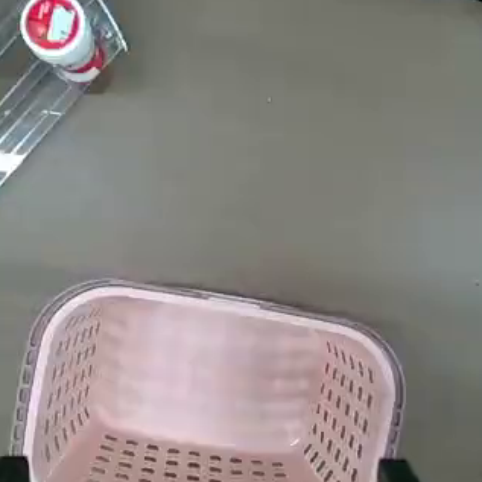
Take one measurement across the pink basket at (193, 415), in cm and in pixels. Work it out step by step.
Real size ~ 29.8 cm
Edge pixels: (20, 392), (395, 445)
Size in the image = sqrt((395 - 20)**2 + (445 - 392)**2) = 379 px
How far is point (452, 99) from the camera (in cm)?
63.4
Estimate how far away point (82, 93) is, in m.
0.61
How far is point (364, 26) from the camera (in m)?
0.62
